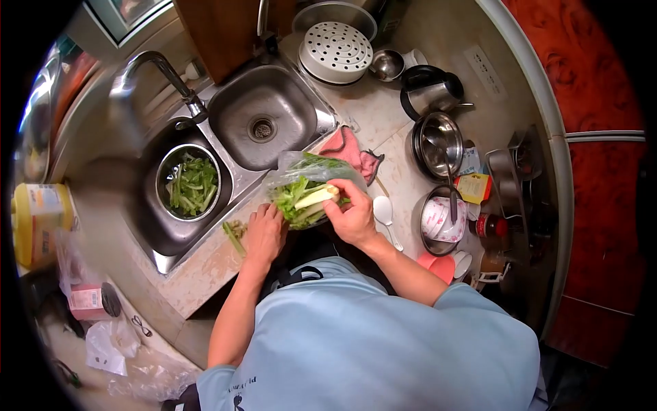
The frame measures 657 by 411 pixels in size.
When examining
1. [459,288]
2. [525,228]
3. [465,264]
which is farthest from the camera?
[465,264]

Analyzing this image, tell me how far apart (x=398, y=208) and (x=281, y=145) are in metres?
0.459

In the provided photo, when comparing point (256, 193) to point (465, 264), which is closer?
point (256, 193)

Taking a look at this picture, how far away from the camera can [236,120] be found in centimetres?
66.4

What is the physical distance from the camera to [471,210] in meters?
0.685

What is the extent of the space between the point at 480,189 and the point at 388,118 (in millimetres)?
401

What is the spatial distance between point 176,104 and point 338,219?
61.4cm

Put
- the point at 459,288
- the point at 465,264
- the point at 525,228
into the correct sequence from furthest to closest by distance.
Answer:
1. the point at 465,264
2. the point at 525,228
3. the point at 459,288

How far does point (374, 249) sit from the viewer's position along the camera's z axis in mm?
362

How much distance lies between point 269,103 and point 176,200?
491 millimetres

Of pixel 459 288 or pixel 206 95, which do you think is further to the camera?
pixel 206 95

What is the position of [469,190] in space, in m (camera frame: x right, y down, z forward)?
(0.485, -0.053, 0.633)

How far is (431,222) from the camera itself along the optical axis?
1.862 feet

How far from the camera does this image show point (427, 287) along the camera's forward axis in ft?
1.125

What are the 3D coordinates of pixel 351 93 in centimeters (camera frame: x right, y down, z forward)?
(6.1, -36.8, 62.2)

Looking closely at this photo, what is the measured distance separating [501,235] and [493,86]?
546 mm

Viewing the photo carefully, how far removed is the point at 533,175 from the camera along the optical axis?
0.412 m

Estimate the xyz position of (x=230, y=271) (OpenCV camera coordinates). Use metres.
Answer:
(-0.287, 0.185, 0.520)

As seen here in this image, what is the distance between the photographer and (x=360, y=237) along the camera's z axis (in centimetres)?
35.2

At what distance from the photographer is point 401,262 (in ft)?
1.177

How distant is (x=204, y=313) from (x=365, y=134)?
78.7 centimetres

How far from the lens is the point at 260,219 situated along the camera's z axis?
435mm

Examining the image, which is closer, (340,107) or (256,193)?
(256,193)
